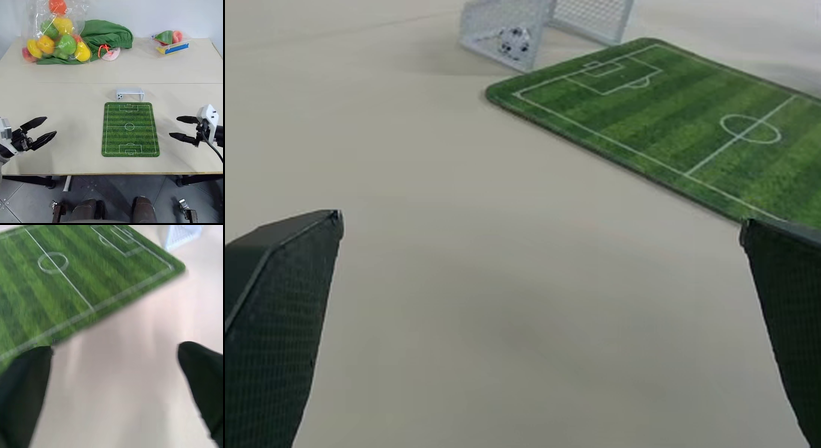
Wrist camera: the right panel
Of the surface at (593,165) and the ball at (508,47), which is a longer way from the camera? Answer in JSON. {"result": "ball at (508,47)"}
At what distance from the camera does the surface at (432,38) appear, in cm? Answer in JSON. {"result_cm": 38}
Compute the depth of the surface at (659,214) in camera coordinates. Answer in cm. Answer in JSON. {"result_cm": 25}
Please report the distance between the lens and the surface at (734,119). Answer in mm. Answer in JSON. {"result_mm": 338}
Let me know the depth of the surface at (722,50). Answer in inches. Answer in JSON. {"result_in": 18}
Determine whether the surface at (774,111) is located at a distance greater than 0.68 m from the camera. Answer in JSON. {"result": false}
